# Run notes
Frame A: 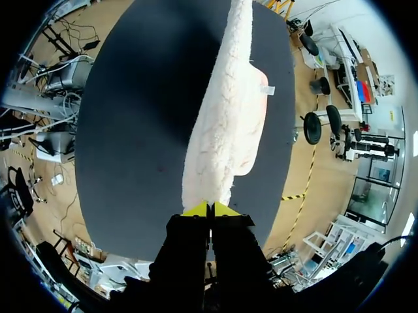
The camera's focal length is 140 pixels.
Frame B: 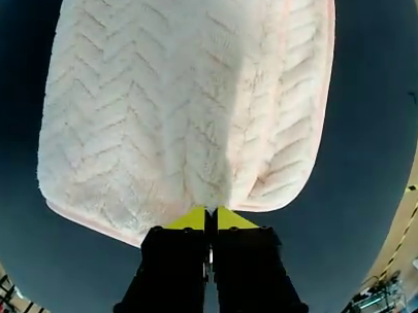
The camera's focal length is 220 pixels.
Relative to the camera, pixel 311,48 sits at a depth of 140mm.
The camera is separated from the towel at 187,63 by 138mm.
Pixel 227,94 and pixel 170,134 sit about 47mm from each other.
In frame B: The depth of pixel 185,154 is 147mm.
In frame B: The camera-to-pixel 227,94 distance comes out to 138mm.
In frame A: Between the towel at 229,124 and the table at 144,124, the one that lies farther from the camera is the table.
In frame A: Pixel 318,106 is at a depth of 1411mm.
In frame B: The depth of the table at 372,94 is 161mm.
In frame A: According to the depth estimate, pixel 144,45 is 262mm from the camera.
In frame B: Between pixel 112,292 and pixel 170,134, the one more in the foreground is pixel 170,134.
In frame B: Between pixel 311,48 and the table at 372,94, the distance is 87mm.
